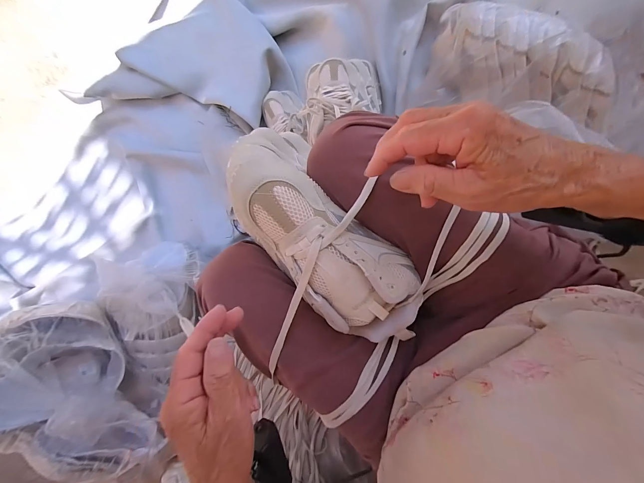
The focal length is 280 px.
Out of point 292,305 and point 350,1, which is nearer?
point 292,305

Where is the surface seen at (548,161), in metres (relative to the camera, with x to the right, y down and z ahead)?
(0.134, -0.048, 0.166)

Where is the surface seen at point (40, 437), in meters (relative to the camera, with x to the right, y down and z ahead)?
(-0.517, 0.361, 0.515)

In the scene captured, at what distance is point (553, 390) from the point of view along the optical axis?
21.1cm

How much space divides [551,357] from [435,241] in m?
0.13

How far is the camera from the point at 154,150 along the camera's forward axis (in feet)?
2.53

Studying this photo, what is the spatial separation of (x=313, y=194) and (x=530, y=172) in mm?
173

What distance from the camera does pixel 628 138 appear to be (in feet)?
1.69

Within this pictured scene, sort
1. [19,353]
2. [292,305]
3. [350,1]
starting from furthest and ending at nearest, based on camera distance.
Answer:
1. [350,1]
2. [19,353]
3. [292,305]

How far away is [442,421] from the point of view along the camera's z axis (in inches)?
9.44

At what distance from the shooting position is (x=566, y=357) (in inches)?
8.82

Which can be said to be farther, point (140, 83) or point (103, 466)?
point (140, 83)

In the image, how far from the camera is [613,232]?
20.2 centimetres

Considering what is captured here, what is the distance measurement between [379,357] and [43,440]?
25.43 inches

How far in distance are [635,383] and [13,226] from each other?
1.36 m

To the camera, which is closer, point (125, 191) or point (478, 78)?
point (478, 78)

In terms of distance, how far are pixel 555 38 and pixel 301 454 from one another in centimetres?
91.4

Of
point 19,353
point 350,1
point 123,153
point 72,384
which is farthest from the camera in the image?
point 123,153

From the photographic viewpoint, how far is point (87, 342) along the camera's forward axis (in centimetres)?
57.2

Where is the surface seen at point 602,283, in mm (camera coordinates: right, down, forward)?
(294, 44, 293)

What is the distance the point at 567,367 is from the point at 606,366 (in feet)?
0.07

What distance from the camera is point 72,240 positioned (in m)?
0.86

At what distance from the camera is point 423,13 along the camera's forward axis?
61.7cm
